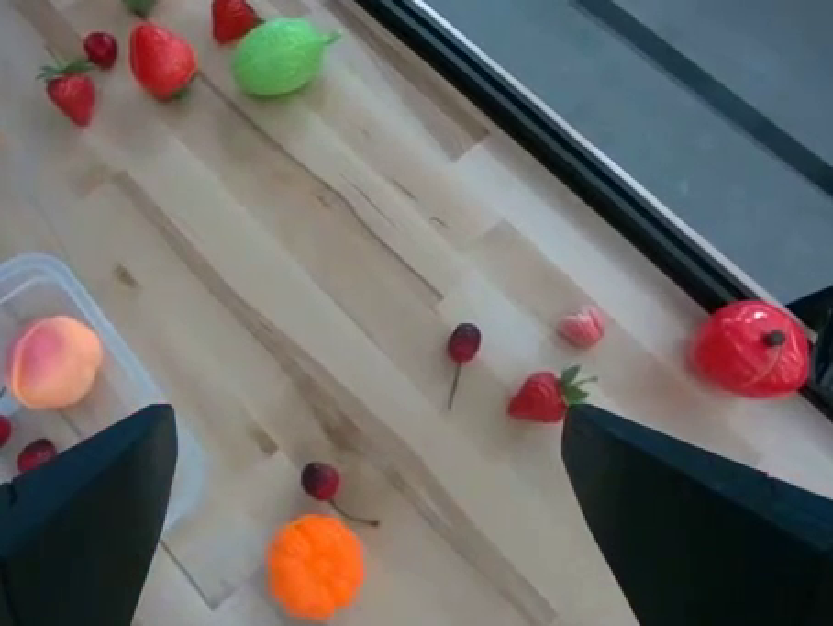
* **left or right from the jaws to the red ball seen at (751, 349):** right
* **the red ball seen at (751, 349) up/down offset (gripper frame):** down 7 cm
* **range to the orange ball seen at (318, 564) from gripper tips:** 23 cm
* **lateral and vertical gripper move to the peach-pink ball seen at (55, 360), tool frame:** left 16 cm, down 8 cm
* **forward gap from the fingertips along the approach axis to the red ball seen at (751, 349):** 22 cm
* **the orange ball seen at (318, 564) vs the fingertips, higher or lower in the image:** lower
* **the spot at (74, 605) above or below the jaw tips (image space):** below
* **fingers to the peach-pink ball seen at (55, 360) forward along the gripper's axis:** 21 cm
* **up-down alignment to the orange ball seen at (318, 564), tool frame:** down 17 cm
